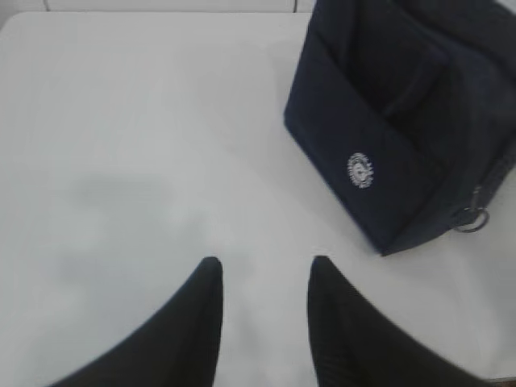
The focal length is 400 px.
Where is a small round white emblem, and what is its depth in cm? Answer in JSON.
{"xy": [360, 171], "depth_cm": 34.8}
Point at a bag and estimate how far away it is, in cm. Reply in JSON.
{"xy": [400, 112], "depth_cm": 29.0}
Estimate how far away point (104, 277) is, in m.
0.337
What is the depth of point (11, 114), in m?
0.452
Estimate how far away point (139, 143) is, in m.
0.434
